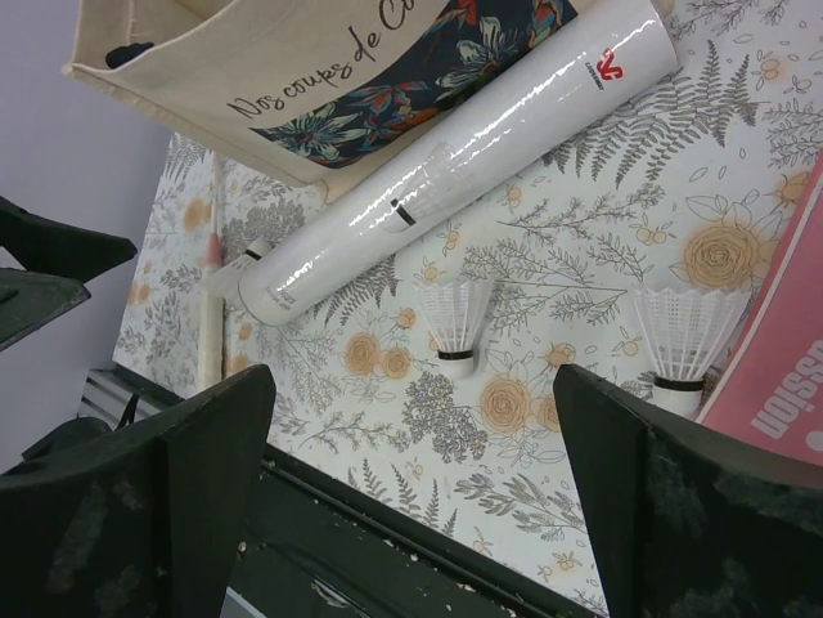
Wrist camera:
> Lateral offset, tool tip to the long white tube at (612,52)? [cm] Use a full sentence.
Laterally, the long white tube at (612,52) lies away from the gripper tips by 12.5 centimetres to the right.
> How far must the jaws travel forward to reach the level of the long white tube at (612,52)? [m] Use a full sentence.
The approach depth from the fingertips to the long white tube at (612,52) is about 0.243 metres.
